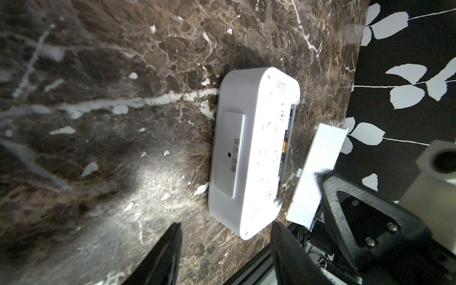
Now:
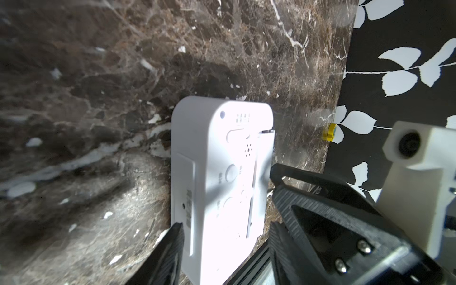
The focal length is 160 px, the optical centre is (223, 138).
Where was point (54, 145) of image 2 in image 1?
[144, 82]
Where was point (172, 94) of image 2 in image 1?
[219, 65]
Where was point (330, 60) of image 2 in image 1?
[340, 70]
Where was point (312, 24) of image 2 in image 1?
[326, 33]
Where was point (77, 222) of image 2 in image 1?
[147, 151]
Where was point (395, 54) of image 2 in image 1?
[401, 70]
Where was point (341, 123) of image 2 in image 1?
[350, 134]
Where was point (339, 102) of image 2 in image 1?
[348, 113]
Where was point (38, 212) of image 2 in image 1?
[126, 132]
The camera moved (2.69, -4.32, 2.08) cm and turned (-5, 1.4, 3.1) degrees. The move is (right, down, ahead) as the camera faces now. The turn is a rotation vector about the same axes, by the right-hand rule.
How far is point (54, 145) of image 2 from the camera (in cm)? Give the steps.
Same point in image 1: (144, 82)
Lens distortion: small
With the camera's turn undone = (144, 82) rotated by (5, -1.4, -3.1) degrees = (133, 70)
Disparity in x = 133 - 54 = 79 px
Pixels from centre = 133 - 223 = -90 px
Depth = (focal length * move right - pixels from centre * move ahead) / disparity = (160 * 2.69 - (-90) * 2.08) / 79 = (430.4 - (-187.2)) / 79 = 617.6 / 79 = 7.8 cm
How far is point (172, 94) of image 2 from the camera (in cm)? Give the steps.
Same point in image 1: (219, 65)
Lens distortion: small
With the camera's turn undone = (219, 65) rotated by (5, -1.4, -3.1) degrees = (210, 48)
Disparity in y = 48 - 94 = -46 px
Pixels from centre = 48 - 138 = -90 px
Depth = (focal length * move down - pixels from centre * move ahead) / disparity = (160 * (-4.32) - (-90) * 2.08) / (-46) = (-691.2 - (-187.2)) / (-46) = -504 / (-46) = 11.0 cm
